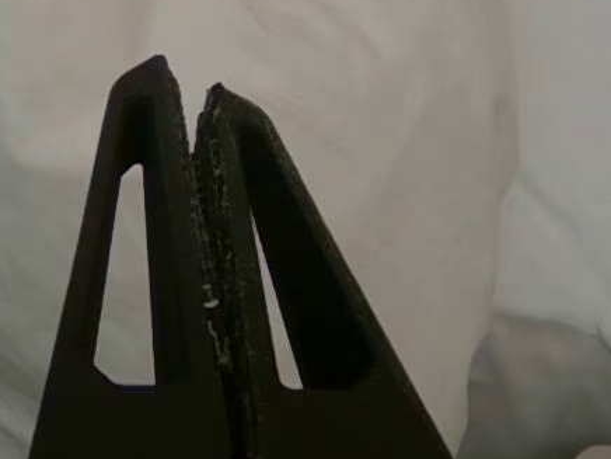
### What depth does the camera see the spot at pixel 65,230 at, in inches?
11.6 in

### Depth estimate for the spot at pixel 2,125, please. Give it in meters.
0.288 m

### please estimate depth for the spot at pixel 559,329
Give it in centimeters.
47.3 cm

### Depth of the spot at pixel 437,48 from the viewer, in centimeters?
37.4 cm

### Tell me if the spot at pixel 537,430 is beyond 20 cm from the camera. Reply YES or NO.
YES

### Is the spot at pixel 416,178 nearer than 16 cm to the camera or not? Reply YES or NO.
NO

